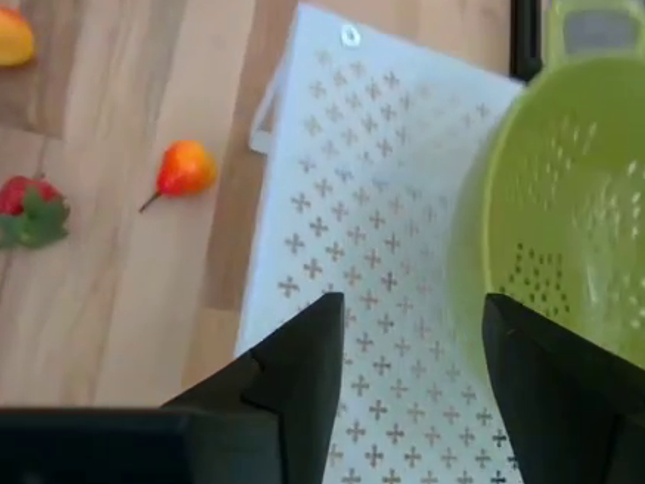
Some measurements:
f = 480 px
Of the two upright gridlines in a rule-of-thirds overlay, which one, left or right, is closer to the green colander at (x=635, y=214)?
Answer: right
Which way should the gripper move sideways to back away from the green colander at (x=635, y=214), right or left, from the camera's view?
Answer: left
